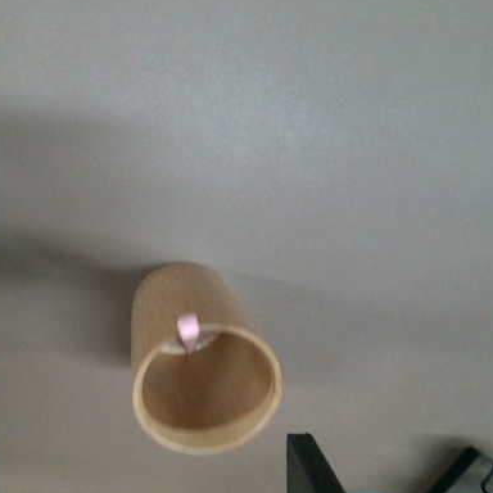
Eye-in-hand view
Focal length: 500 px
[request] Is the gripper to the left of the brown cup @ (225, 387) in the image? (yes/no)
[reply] yes
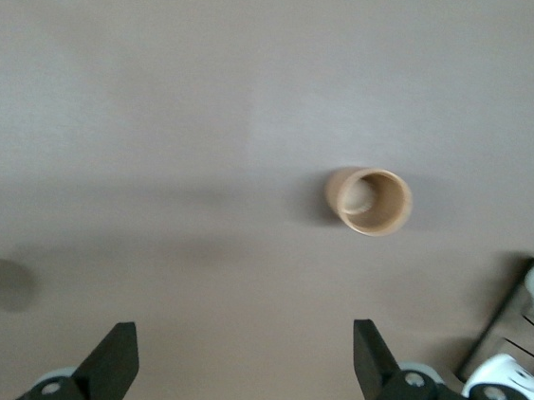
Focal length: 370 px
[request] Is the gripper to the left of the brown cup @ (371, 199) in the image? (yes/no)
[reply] yes
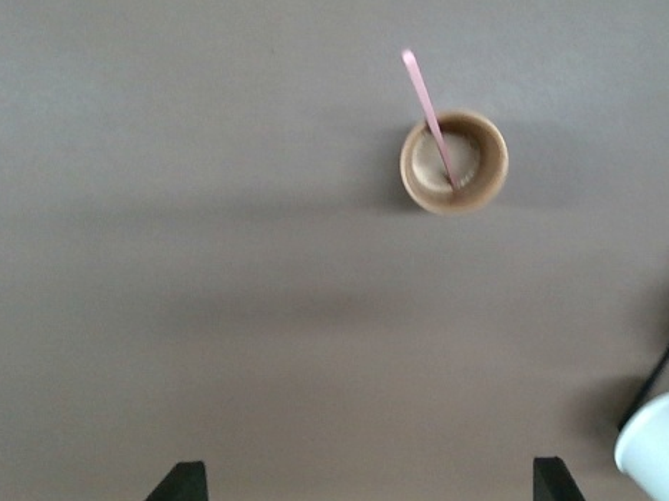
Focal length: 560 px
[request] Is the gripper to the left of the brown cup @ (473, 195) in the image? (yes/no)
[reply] yes
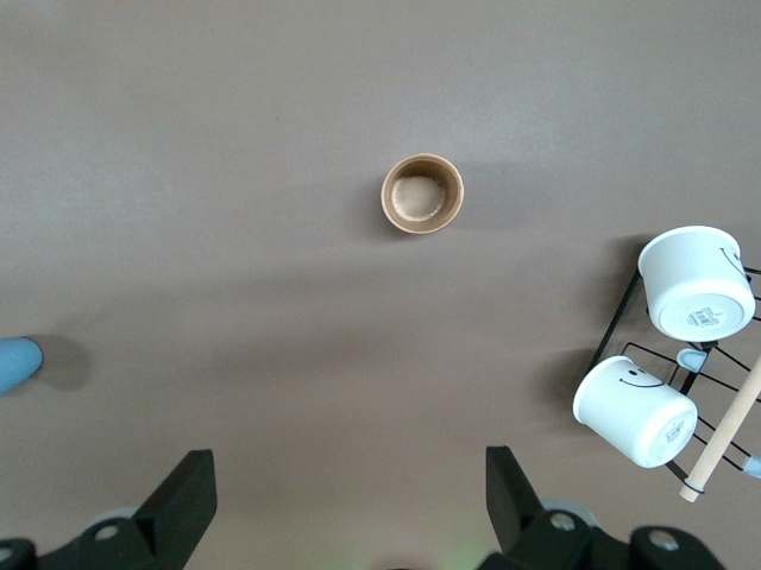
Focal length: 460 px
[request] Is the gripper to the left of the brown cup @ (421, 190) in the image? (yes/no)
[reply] yes
